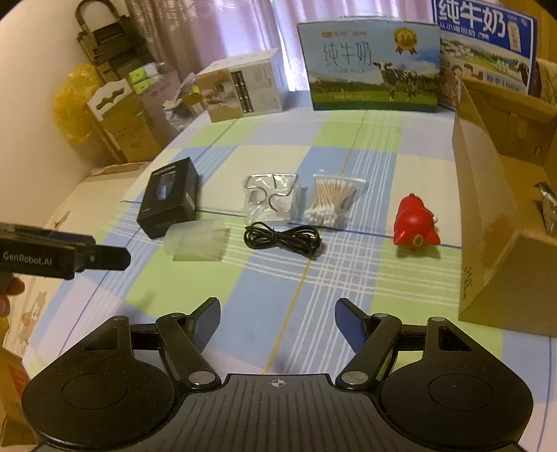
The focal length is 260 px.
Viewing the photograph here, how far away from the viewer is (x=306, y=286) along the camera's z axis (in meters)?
0.265

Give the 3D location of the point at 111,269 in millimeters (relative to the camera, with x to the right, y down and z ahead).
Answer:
(-125, 22, 166)

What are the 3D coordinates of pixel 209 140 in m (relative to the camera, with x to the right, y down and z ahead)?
(-0.149, -0.218, 0.523)

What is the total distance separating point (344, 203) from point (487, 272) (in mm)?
193

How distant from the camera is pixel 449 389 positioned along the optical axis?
4.6 cm

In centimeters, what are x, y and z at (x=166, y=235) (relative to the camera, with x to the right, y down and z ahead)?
(-14.8, -0.8, 32.6)

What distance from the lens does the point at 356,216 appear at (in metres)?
0.308

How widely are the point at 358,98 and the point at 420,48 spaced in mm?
176

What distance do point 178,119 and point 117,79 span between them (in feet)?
2.669

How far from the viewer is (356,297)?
0.800 ft

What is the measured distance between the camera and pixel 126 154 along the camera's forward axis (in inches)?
45.79

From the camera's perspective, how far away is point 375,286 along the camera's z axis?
246mm

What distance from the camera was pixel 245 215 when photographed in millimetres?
350

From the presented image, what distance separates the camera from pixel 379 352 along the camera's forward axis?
0.068m

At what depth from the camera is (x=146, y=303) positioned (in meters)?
0.292

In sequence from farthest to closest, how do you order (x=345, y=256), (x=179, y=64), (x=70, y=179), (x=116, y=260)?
(x=179, y=64) > (x=70, y=179) > (x=345, y=256) > (x=116, y=260)

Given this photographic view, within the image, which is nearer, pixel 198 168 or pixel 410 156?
pixel 410 156

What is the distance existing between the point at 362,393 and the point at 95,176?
173.8 cm

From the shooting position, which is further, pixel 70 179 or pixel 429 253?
pixel 70 179

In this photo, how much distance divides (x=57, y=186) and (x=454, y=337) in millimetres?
1867

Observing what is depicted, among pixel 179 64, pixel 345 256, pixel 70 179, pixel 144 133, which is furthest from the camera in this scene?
pixel 179 64

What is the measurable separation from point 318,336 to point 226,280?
0.403ft

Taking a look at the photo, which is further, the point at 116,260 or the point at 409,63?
the point at 409,63
